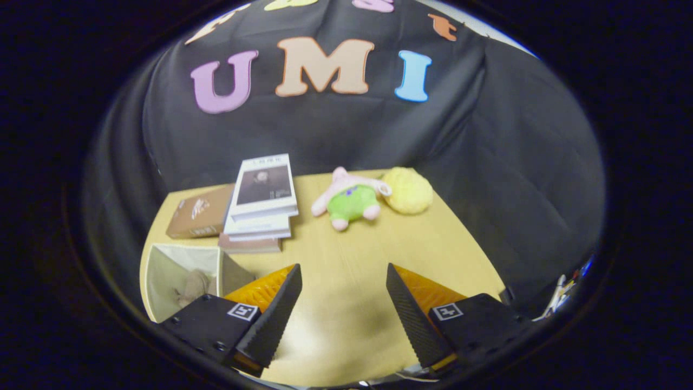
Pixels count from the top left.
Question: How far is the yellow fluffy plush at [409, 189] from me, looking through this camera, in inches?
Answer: Somewhere near 19.9 in.

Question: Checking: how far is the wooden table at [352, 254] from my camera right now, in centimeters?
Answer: I'd estimate 42.5 cm.

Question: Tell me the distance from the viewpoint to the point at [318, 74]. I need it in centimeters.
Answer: 48.7 cm or so.

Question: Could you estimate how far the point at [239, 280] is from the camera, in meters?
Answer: Somewhere near 0.243 m.

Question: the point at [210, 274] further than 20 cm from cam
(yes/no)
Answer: Yes

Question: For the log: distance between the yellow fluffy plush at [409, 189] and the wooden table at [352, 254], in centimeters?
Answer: approx 26.7 cm

